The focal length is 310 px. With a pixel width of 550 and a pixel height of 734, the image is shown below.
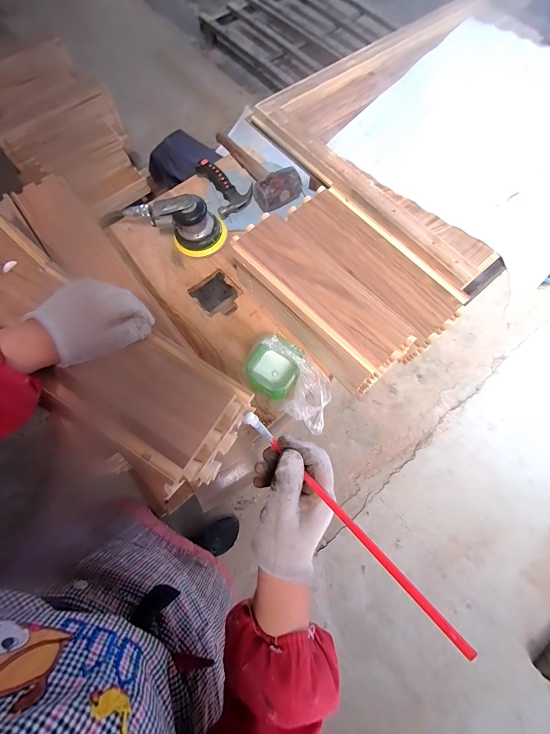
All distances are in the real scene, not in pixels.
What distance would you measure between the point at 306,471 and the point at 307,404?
25.2 centimetres

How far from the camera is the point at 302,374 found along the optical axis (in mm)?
527

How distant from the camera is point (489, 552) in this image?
1173 millimetres

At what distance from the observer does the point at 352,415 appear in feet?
4.36

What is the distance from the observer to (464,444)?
51.27 inches

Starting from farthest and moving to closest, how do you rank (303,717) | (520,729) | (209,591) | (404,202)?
(520,729), (404,202), (209,591), (303,717)

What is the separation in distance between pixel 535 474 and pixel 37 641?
1638 millimetres

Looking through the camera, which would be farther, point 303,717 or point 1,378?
point 1,378

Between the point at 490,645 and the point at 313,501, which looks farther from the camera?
the point at 490,645

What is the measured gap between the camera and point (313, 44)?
187.4 cm

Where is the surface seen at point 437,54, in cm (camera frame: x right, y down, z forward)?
(40.9, -78.7, 78.5)

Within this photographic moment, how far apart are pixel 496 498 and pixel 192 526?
1201 mm

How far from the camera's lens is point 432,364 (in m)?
1.40

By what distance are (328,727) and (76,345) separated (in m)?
1.58

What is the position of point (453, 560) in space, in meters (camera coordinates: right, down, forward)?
(0.659, 0.713, 1.148)

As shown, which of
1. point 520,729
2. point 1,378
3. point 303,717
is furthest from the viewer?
point 520,729

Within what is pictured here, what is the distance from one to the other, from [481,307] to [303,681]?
1697mm

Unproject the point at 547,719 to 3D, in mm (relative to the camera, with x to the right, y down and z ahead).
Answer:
(907, 1175, 1037)

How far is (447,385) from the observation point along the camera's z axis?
4.497 ft

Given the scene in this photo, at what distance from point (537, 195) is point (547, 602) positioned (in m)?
1.40

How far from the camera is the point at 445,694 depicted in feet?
3.39

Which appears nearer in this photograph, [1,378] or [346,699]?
[1,378]

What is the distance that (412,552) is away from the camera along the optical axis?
1.15 meters
